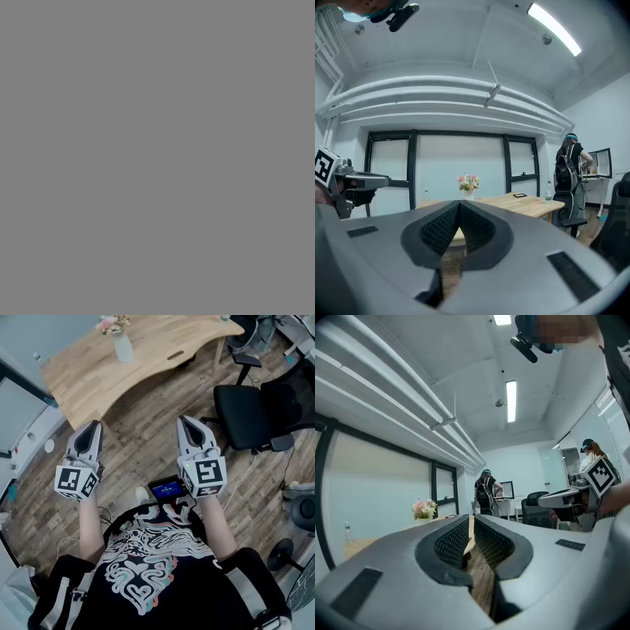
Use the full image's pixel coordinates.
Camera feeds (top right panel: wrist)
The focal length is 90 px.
### Range to the flowers at (x=469, y=182)? Use a full sentence.
From the lens, the flowers at (x=469, y=182) are about 0.63 meters away.

### Tell me the depth offset from the surface at (x=432, y=73) to the surface at (x=538, y=123). Use a full sentence.
Seen from the camera, the surface at (x=538, y=123) lies further off than the surface at (x=432, y=73) by about 0.59 meters.

### what is distance of the surface at (x=383, y=159) to the camera
Use a full sentence.
From the lens, the surface at (x=383, y=159) is about 1.14 meters away.

### Depth of the surface at (x=398, y=184) from the viewer? Tell me briefly.
The surface at (x=398, y=184) sits 1.15 meters from the camera.

### In terms of distance to the camera, which is greater: the surface at (x=544, y=179) or the surface at (x=504, y=115)? Use a full sentence.
Depth comparison of the surface at (x=544, y=179) and the surface at (x=504, y=115): the farther is the surface at (x=544, y=179).

### Is the surface at (x=464, y=165) less than 1 meter out from the lens? Write 1 for yes and 0 for no.
0

### Judging from the image, how far is the flowers at (x=469, y=182) from the surface at (x=504, y=115)? Use a full sentence.
As the crow flies, the flowers at (x=469, y=182) to the surface at (x=504, y=115) is 1.43 meters.

